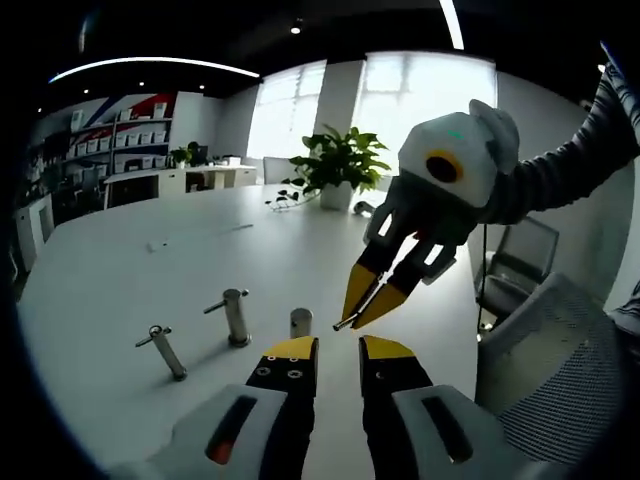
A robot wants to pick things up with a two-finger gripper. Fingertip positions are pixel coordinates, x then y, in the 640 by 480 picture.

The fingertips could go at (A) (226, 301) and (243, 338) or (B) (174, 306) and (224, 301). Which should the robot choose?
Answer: A

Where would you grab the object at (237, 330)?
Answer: [[189, 331], [261, 309]]

